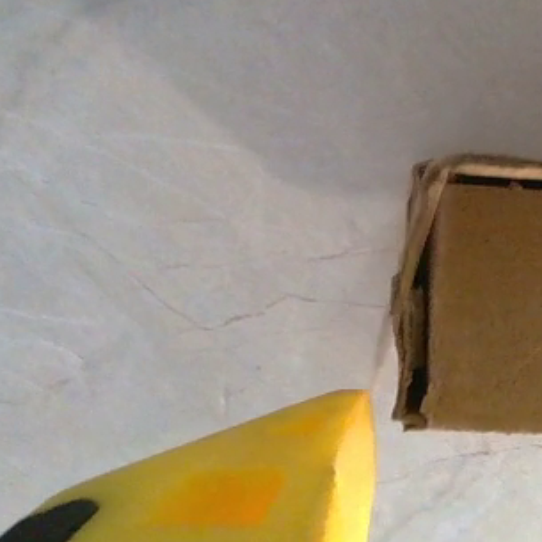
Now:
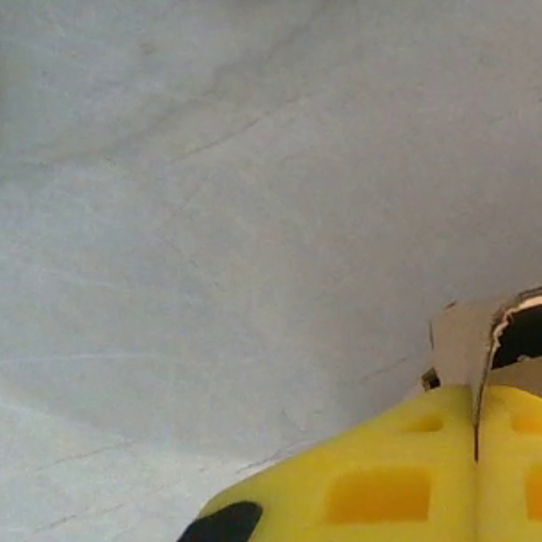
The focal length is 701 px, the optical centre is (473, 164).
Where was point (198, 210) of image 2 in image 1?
[290, 31]
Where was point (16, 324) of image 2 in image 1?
[144, 107]
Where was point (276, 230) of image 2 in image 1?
[357, 58]
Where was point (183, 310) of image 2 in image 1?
[274, 117]
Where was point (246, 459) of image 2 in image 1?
[317, 249]
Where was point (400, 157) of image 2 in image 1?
[482, 3]
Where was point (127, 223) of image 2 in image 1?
[230, 34]
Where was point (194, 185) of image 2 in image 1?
[288, 8]
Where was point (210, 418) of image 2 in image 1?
[291, 212]
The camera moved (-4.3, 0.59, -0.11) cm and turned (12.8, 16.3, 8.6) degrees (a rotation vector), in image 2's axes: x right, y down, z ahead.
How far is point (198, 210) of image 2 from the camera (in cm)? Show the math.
Match in image 1: (290, 31)
Lens distortion: small
With the camera's turn undone = (290, 31) rotated by (-12.8, -16.3, -8.6) degrees = (49, 231)
Parallax in x = 49 - 198 = -149 px
Pixels from centre = 49 - 473 = -424 px
Depth = (focal length * move right - pixels from centre * move ahead) / parallax = (701 * (-4.3) - (-424) * (-0.11)) / (-149) = (-3014.3 - 46.64) / (-149) = -3060.94 / (-149) = 20.5 cm
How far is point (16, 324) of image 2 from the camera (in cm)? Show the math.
Match in image 1: (144, 107)
Lens distortion: too large to triangulate
Depth by eye ~ 19.0 cm
